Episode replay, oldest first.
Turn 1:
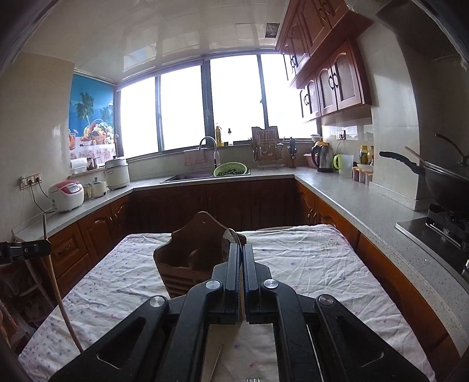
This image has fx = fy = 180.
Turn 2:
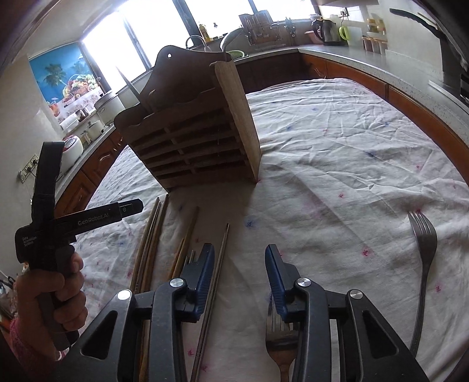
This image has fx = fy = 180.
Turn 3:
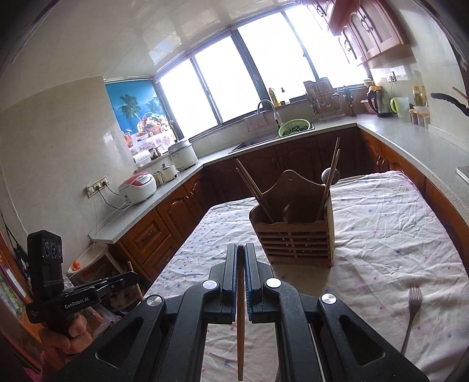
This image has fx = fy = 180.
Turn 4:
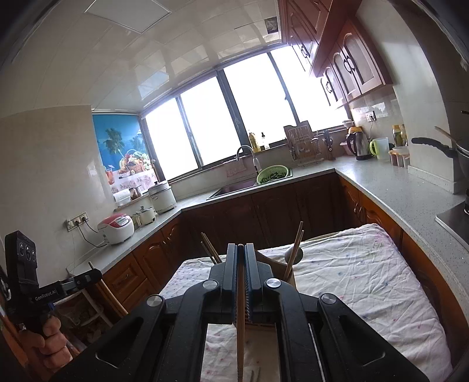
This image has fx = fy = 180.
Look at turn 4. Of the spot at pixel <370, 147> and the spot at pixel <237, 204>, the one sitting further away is the spot at pixel <237, 204>.
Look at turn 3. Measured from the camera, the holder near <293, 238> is 0.32 m away.
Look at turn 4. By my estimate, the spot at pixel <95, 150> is 1.38 m from the camera.
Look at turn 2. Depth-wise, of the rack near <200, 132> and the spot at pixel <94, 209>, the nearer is the spot at pixel <94, 209>.
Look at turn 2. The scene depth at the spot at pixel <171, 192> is 0.25 m.
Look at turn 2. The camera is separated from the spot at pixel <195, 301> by 0.07 m.
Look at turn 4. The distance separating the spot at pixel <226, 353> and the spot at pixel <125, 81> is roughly 2.20 m.
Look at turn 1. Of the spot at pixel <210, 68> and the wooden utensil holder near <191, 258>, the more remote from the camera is the spot at pixel <210, 68>.
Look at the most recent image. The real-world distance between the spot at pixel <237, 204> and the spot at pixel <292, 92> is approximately 1.46 m.
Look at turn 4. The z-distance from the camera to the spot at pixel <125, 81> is 1.30 m.
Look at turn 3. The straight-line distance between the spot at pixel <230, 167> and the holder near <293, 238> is 1.38 m.
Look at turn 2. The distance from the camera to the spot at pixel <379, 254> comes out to 0.11 m.
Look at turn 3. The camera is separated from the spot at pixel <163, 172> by 1.56 m.
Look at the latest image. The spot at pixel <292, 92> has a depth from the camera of 1.75 m.
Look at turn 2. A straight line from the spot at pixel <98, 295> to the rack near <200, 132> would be 0.25 m long.
